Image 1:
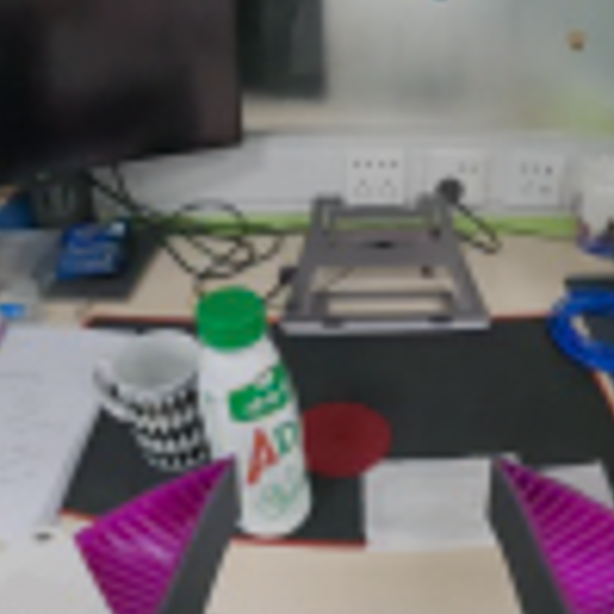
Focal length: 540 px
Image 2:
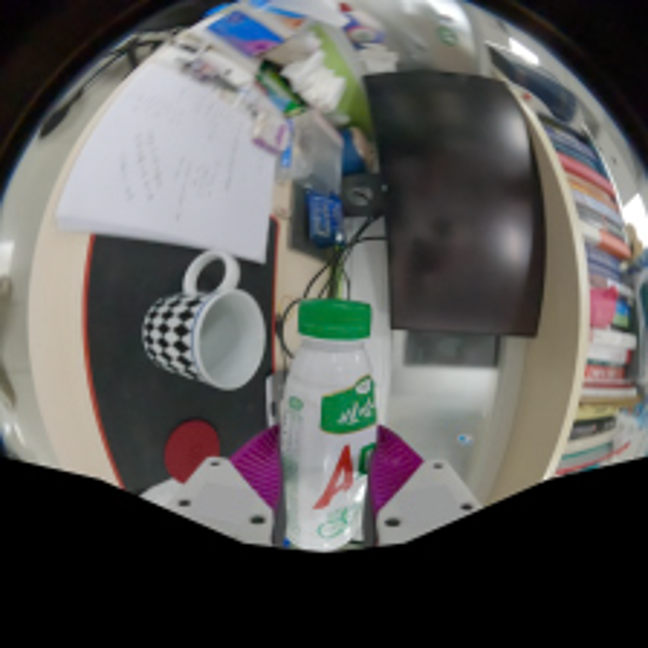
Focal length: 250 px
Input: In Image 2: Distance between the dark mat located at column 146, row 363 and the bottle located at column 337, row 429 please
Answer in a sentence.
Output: Between the dark mat located at column 146, row 363 and the bottle located at column 337, row 429, the distance is 8.4 in.
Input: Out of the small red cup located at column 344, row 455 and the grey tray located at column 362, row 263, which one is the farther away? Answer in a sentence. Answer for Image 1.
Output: Given the small red cup located at column 344, row 455 and the grey tray located at column 362, row 263, the farther one from the lens is the grey tray.
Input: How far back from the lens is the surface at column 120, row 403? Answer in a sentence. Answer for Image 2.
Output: The camera's distance to the surface at column 120, row 403 comes out to 6.6 in.
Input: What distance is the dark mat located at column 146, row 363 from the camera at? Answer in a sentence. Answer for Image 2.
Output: From the look of it, the dark mat located at column 146, row 363 is 8.0 in from the camera.
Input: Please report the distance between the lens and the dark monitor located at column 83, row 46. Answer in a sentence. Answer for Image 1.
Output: The range from the camera to the dark monitor located at column 83, row 46 is 21.5 in.
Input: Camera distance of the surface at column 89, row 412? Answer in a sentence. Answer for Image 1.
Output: The distance from the camera to the surface at column 89, row 412 is 17.2 in.
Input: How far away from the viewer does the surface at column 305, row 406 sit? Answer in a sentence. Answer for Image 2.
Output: The depth of the surface at column 305, row 406 is 4.0 in.
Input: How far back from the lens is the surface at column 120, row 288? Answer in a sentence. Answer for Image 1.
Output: The surface at column 120, row 288 appears at a camera distance of 23.8 in.
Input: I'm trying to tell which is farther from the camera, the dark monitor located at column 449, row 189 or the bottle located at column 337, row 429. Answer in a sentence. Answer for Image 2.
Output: Of the dark monitor located at column 449, row 189 and the bottle located at column 337, row 429, the one sitting further away is the dark monitor.
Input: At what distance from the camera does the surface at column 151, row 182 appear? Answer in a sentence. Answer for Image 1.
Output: Measured from the camera, the surface at column 151, row 182 is 30.2 in away.
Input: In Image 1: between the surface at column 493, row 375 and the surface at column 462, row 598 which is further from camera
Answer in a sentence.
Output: Of the pair the surface at column 493, row 375 and the surface at column 462, row 598, the one farther out is the surface at column 493, row 375.
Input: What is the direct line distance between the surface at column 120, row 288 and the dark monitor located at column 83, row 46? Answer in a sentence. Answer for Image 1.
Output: The distance separating the surface at column 120, row 288 and the dark monitor located at column 83, row 46 is roughly 11.4 in.
